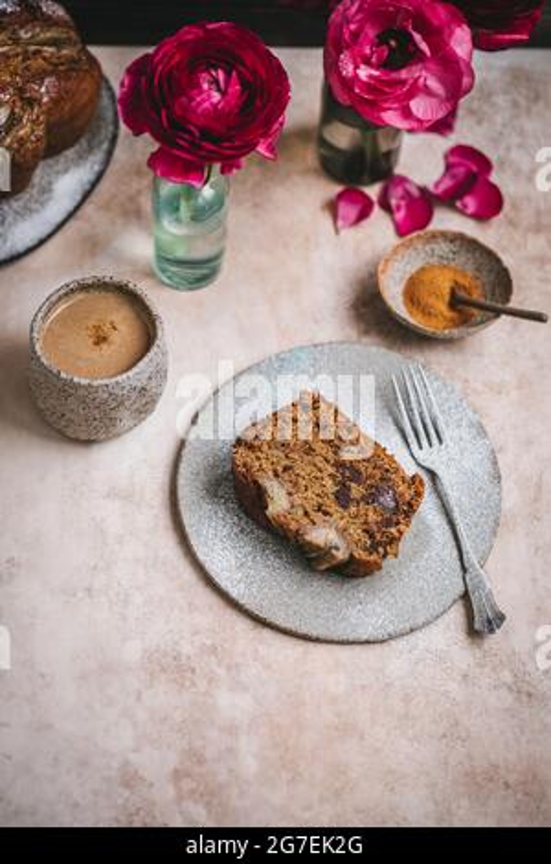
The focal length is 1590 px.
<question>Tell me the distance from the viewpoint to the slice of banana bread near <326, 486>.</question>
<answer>94.5 centimetres</answer>
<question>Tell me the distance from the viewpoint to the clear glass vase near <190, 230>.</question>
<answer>101.7 centimetres</answer>
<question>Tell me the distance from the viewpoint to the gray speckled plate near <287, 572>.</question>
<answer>93.8 centimetres</answer>
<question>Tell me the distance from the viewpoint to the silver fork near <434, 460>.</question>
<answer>97.9 centimetres</answer>
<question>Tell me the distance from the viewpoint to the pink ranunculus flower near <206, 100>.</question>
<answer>90.9 centimetres</answer>
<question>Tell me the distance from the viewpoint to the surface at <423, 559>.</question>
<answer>94.9 centimetres</answer>
